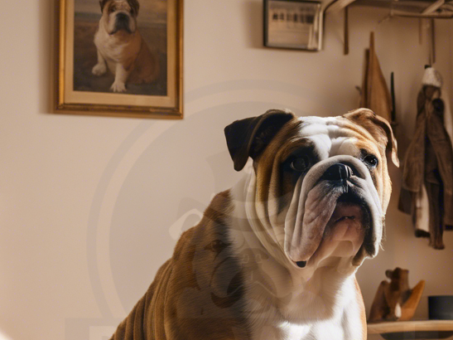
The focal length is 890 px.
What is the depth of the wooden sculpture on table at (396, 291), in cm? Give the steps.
Edge pixels: (400, 267), (380, 322)
Real size ≈ 25.9 cm
Size in the image = √((400 − 380)² + (322 − 267)²) = 59 px
Distance = focal length × real size / size in the image = 890 × 25.9 / 59 = 390.7 cm
